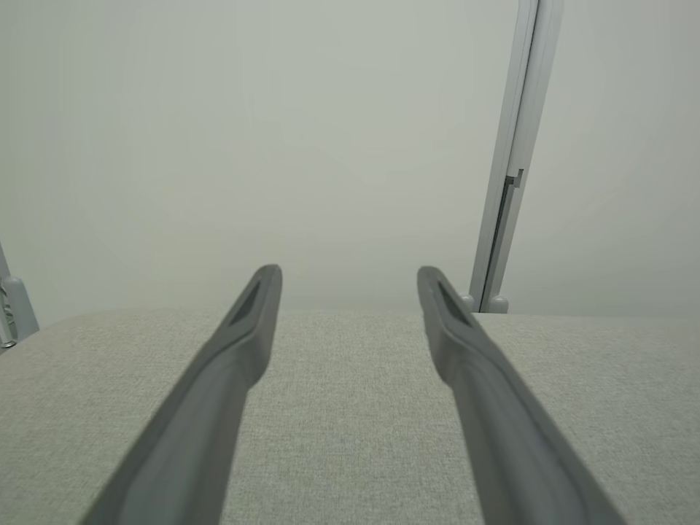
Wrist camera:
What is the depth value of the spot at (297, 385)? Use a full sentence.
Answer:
Measured from the camera, the spot at (297, 385) is 32.0 cm away.
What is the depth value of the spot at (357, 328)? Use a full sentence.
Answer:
Measured from the camera, the spot at (357, 328) is 41.7 cm away.
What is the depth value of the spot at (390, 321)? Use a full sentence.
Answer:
Measured from the camera, the spot at (390, 321) is 43.4 cm away.
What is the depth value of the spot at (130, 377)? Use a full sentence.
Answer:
Measured from the camera, the spot at (130, 377) is 33.1 cm away.
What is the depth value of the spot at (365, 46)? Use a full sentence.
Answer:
Measured from the camera, the spot at (365, 46) is 57.1 cm away.
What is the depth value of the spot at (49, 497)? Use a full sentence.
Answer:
Measured from the camera, the spot at (49, 497) is 22.5 cm away.
